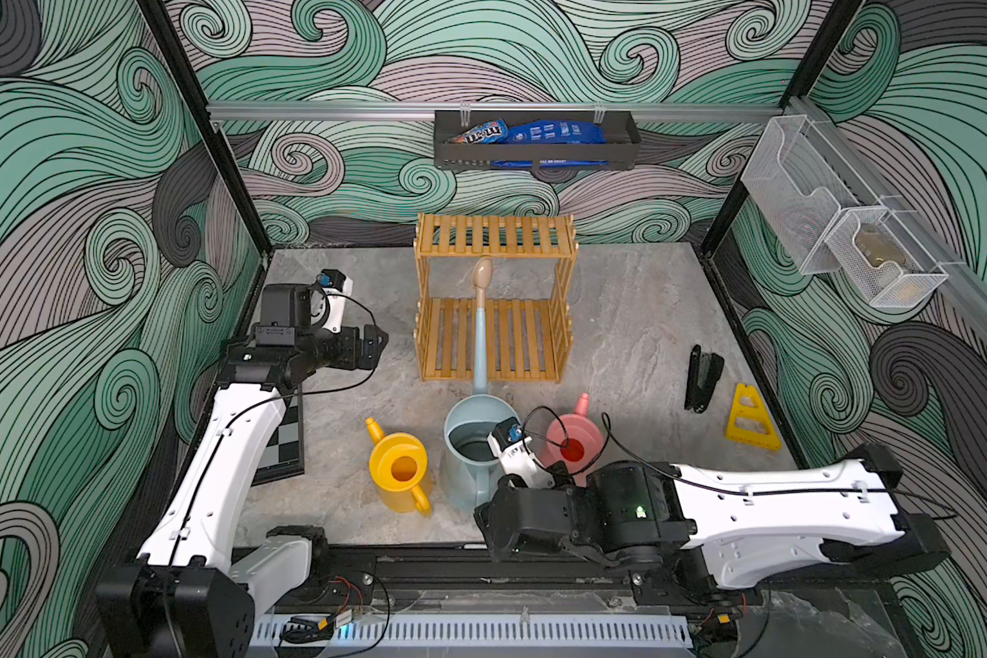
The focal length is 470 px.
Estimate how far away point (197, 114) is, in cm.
95.3
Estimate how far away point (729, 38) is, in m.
0.875
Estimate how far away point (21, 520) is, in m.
0.592
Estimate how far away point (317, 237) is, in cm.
126.4
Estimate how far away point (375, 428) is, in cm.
81.9
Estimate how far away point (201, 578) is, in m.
0.377
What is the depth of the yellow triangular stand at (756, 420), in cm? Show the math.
Endpoints: (751, 445), (761, 394)
Actual size ~ 10.7 cm
Size in the image = sqrt((761 - 751)**2 + (445 - 394)**2) = 52 px
Depth = focal length * actual size / size in the image = 470 * 10.7 / 52 = 96.7 cm
